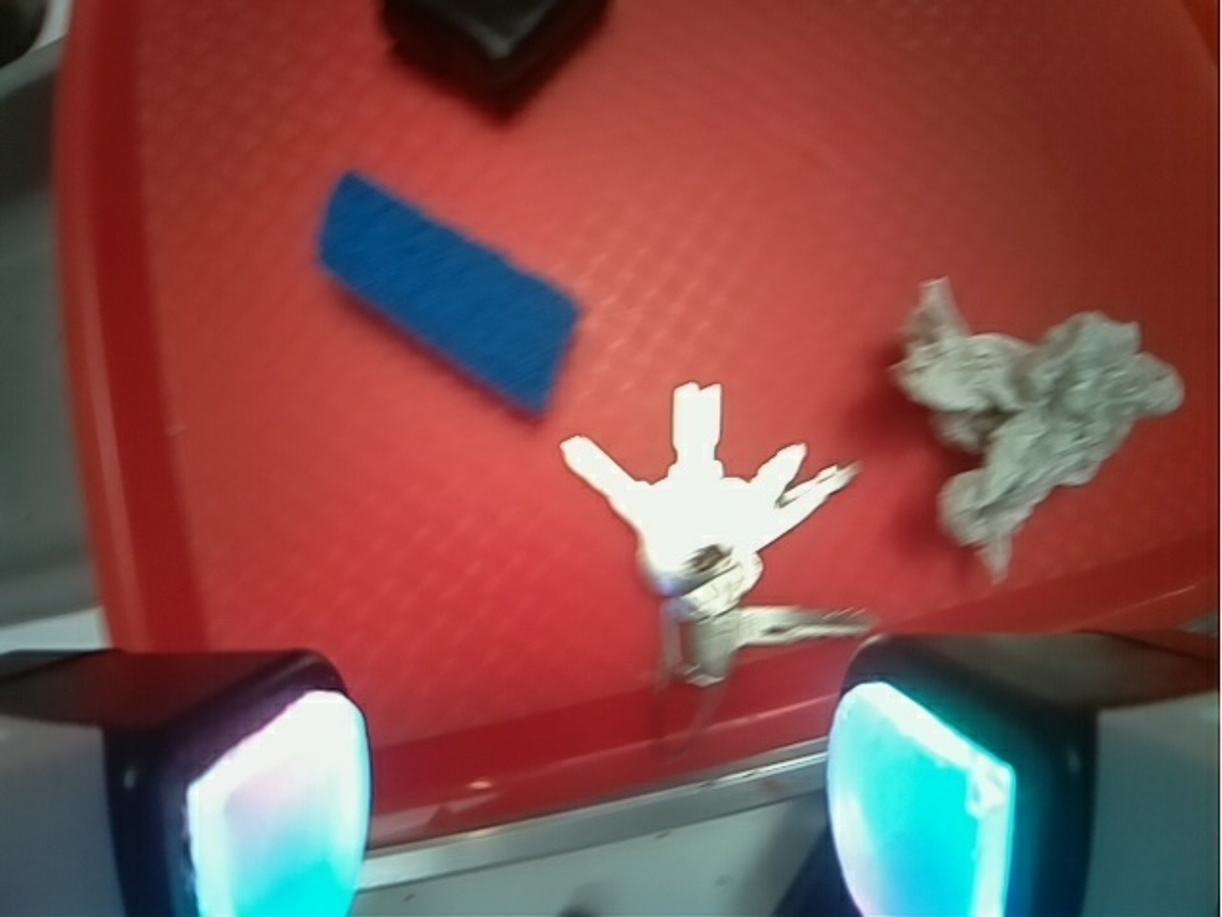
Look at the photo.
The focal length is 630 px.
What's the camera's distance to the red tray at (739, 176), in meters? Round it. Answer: 0.17 m.
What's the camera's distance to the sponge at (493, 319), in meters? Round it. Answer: 0.15 m.
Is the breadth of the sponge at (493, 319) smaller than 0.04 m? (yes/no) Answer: Yes.
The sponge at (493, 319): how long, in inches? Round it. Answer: 3 in.
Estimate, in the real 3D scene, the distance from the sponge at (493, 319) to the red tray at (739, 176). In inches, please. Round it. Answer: 3 in.
